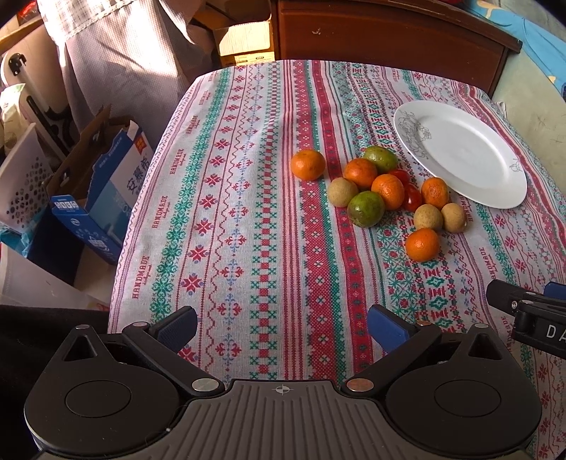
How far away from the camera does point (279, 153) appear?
276 millimetres

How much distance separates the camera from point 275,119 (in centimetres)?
30.1

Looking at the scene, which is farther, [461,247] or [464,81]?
[464,81]

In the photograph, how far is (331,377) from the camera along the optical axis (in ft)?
0.53

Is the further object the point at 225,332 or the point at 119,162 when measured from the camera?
the point at 119,162

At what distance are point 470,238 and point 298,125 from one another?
0.23m

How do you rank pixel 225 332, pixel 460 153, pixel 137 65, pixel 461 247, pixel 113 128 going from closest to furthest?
pixel 225 332
pixel 461 247
pixel 460 153
pixel 137 65
pixel 113 128

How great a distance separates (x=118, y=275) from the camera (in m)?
0.21

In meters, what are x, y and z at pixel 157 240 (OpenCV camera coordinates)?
(-0.116, -0.004, 0.223)

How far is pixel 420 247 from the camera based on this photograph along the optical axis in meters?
0.19

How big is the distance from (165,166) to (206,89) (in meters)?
0.18

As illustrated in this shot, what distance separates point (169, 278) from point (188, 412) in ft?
0.55

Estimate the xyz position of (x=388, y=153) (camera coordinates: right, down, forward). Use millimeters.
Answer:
(104, -91, 239)

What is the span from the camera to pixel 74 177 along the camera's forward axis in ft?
1.30

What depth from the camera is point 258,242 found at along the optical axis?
21.9 centimetres

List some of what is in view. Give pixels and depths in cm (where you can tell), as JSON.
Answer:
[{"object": "empty white plate", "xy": [460, 152], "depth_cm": 26.9}, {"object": "white perforated basket", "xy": [21, 180]}]

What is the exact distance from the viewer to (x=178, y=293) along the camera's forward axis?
0.635 ft
